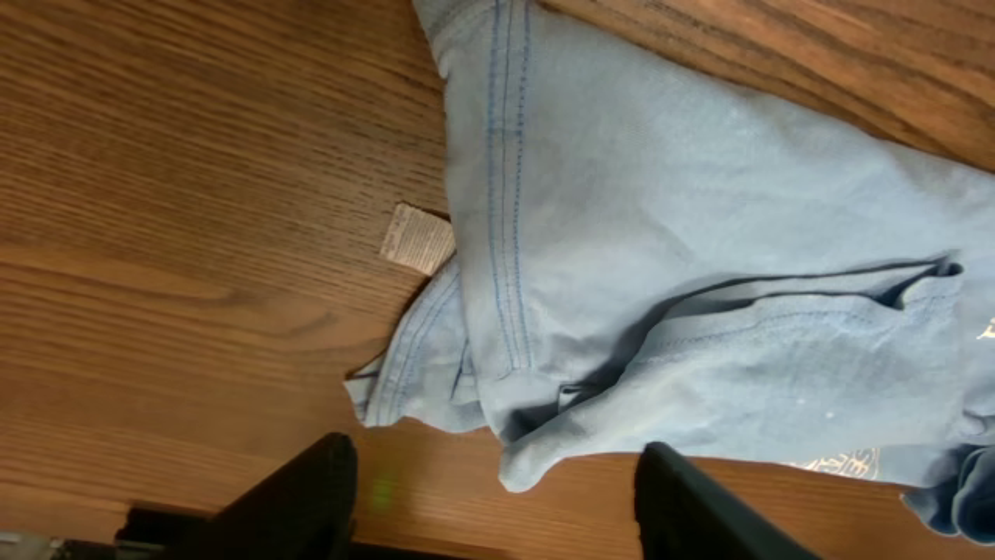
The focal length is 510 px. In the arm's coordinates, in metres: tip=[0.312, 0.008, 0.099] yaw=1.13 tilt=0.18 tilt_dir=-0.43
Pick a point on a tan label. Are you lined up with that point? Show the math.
Tan label: at (420, 241)
Spot straight below the gripper: (497, 218)
Error right in the image ~ -0.030 m
Error up in the image ~ -0.019 m
Image right, in the arm's axes = (cos(yaw), sin(yaw)) = (cos(1.13), sin(1.13)) = (0.427, 0.904)
Image up, in the arm's axes = (-sin(yaw), cos(yaw)) = (-0.904, 0.427)
Move = error right * image right + error up * image up = -0.030 * (0.427, 0.904) + (-0.019) * (-0.904, 0.427) = (0.004, -0.035) m
New position = tip + move = (0.312, 0.008) + (0.004, -0.035) = (0.316, -0.027) m
Length of the move = sqrt(0.004**2 + (-0.035)**2) = 0.035 m
Lined up (within 0.02 m)? 0.035 >= 0.02, so no
